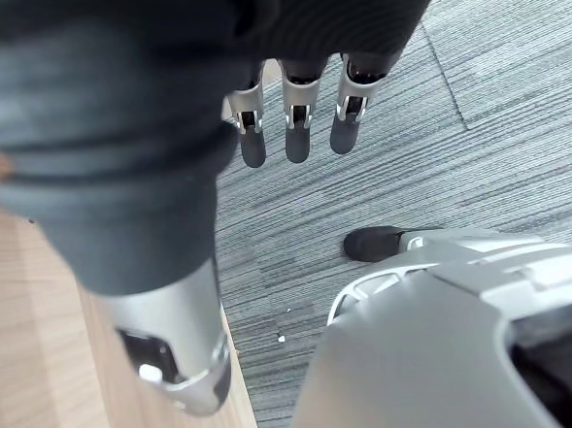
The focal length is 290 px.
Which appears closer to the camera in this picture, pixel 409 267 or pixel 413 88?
pixel 409 267

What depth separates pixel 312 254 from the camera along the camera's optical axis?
609mm

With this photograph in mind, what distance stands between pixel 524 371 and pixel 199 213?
0.338 feet

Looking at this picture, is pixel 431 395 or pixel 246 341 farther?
pixel 246 341

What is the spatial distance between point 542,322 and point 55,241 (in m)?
0.137

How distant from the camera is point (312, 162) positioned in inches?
24.28

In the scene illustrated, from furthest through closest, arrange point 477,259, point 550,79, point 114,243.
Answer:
point 550,79 > point 477,259 > point 114,243

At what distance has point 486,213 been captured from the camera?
0.519m

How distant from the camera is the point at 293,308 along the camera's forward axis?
2.020 ft

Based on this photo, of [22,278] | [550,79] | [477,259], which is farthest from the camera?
[22,278]

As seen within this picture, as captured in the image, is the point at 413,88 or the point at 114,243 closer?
the point at 114,243

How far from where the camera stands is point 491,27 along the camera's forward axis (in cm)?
52.5

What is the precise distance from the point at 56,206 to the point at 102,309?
30.93 inches

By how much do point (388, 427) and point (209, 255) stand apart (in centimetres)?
7.7

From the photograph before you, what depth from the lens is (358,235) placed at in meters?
0.575

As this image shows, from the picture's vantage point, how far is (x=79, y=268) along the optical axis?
2.27 inches

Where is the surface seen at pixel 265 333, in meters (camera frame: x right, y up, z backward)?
(-0.045, -0.262, -0.632)

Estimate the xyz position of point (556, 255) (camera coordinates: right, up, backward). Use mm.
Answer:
(113, -18, -127)

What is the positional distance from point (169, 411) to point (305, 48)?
76.4cm

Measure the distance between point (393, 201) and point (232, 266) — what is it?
36.9 centimetres

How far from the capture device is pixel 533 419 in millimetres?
69

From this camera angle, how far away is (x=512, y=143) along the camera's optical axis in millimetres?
511

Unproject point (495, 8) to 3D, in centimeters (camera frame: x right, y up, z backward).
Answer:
(35.7, 35.1, -52.4)
